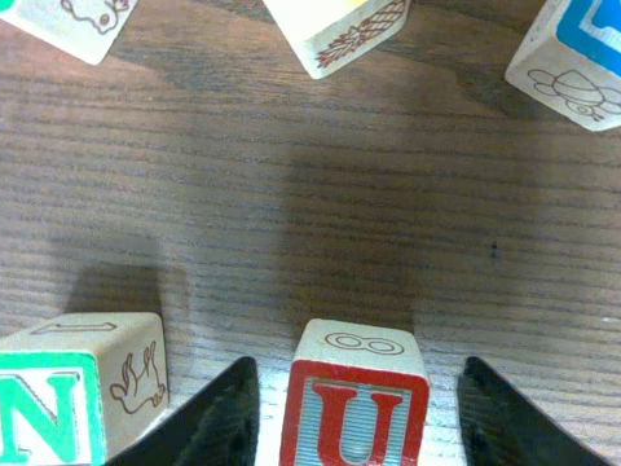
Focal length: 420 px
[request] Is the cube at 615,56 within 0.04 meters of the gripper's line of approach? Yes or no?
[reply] No
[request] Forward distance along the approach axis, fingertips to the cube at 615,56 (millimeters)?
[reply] ~19 millimeters
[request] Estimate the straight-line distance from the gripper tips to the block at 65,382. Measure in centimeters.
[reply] ~6.1 centimeters
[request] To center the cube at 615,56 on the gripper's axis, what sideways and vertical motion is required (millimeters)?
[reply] 52 millimeters to the right, 67 millimeters up
